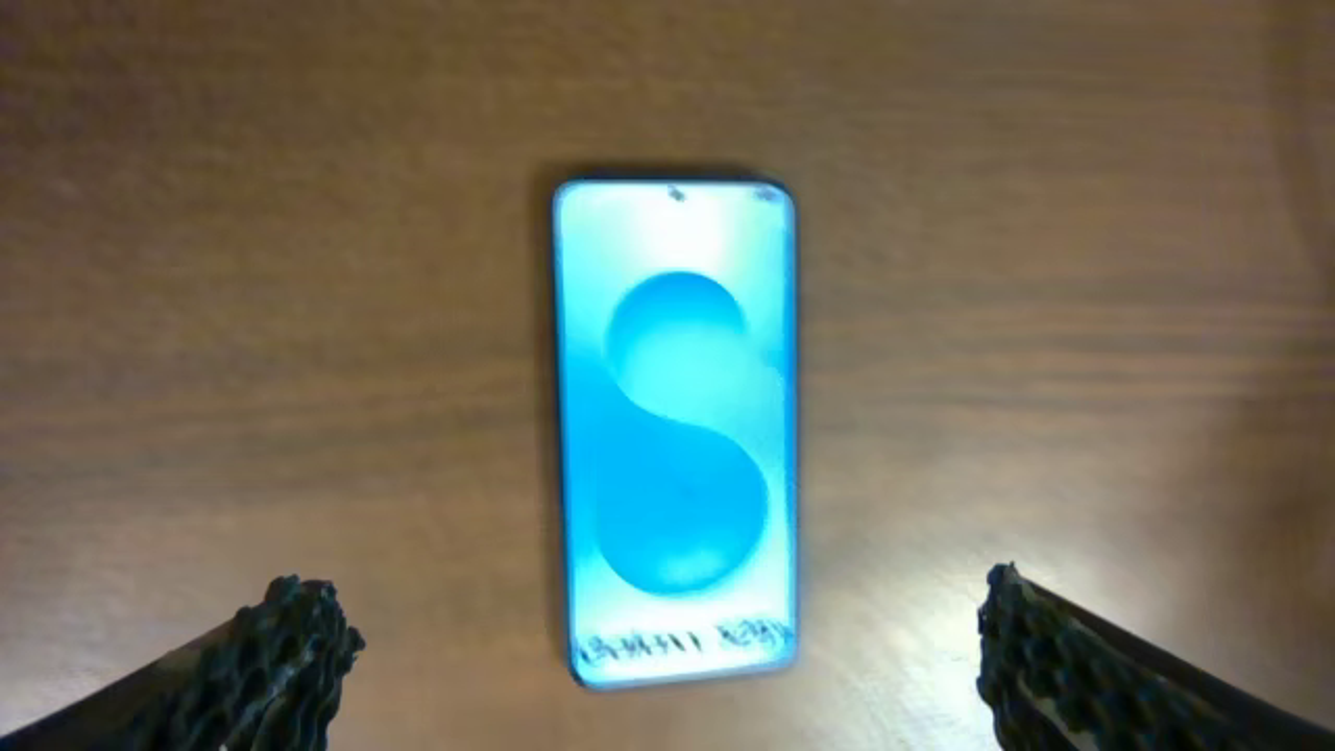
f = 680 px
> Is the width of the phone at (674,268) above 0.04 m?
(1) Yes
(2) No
1
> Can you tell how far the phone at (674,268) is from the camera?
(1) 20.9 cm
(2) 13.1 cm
1
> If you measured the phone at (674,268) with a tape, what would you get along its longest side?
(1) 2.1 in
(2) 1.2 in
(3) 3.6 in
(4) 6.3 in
4
